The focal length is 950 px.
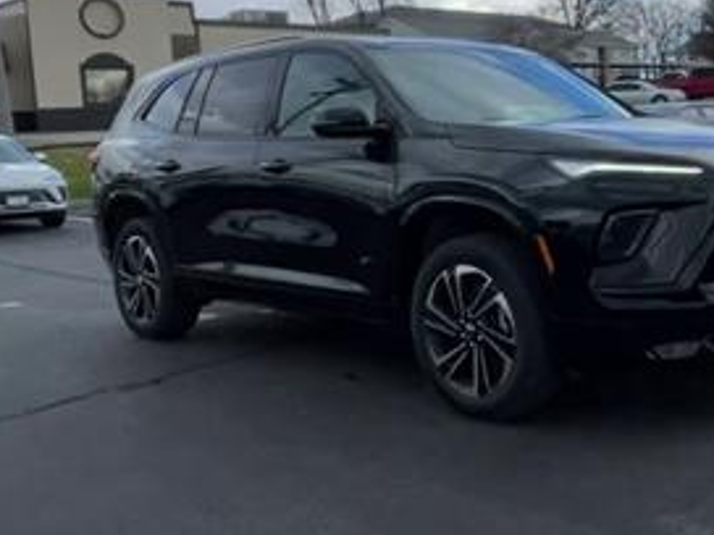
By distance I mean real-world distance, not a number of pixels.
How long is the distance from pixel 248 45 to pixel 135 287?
1895 millimetres

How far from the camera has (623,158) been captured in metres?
3.99

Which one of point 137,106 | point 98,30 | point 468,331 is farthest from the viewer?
point 98,30

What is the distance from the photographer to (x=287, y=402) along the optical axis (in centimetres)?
510

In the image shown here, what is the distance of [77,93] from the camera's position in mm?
35652

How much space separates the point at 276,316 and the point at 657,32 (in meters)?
63.7

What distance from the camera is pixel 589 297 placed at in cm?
400

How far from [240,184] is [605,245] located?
2493 millimetres

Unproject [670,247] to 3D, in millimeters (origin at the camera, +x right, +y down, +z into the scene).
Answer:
(1320, -81, 3882)

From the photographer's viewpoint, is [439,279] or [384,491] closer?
[384,491]

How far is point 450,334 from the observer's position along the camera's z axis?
454cm

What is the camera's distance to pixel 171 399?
5317mm

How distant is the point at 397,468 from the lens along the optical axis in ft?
13.3

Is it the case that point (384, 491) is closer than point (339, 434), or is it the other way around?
point (384, 491)

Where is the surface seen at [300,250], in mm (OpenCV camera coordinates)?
(-301, -98, 5358)

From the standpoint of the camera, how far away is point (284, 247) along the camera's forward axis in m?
5.47

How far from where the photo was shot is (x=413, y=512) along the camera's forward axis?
359cm

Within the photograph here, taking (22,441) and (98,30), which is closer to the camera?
(22,441)

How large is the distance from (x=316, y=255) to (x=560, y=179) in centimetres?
165

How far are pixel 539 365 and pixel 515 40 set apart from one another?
5135 cm

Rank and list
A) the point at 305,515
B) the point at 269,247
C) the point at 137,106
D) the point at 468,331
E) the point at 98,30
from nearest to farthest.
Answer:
the point at 305,515
the point at 468,331
the point at 269,247
the point at 137,106
the point at 98,30

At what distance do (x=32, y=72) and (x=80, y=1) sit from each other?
10.1 feet

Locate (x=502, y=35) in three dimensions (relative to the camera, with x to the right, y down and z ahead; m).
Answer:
(8.54, -13.62, 54.66)
